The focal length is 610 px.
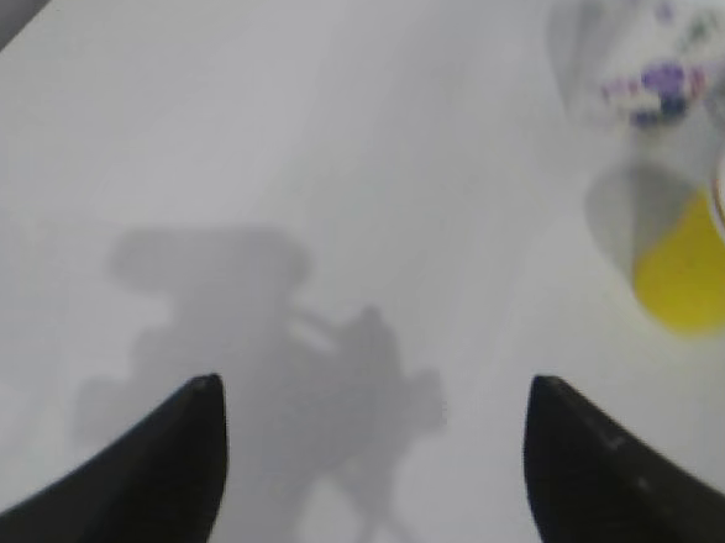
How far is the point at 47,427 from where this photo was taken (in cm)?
23.9

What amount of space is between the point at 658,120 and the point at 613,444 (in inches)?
11.08

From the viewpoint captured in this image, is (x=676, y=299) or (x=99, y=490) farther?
(x=676, y=299)

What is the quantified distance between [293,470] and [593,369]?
13.8cm

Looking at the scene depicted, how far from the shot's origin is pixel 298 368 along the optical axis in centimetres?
25.9

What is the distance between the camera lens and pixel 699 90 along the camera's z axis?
300 mm

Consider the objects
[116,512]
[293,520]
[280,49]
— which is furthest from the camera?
[280,49]

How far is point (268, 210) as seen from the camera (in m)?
0.29

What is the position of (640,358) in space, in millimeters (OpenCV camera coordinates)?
(126, 39, 279)

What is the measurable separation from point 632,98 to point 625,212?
0.06m

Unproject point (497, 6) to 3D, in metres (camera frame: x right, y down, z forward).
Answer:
(0.082, -0.161, 0.369)

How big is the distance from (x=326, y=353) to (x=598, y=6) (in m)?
0.28

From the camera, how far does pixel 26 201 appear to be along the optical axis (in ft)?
0.91

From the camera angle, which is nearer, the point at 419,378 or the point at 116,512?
the point at 116,512

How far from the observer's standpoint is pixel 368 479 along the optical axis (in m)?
0.24

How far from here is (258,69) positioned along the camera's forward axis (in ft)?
1.07

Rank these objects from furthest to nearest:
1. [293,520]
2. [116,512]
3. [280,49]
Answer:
[280,49] > [293,520] > [116,512]

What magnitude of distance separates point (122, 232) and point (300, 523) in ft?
0.48

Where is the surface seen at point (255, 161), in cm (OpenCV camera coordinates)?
(-5.3, -5.5, 30.0)

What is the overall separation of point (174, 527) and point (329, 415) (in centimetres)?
16.3

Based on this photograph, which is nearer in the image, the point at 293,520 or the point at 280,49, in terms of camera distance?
the point at 293,520

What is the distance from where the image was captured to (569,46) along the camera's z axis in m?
0.36

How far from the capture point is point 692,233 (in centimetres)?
24.5
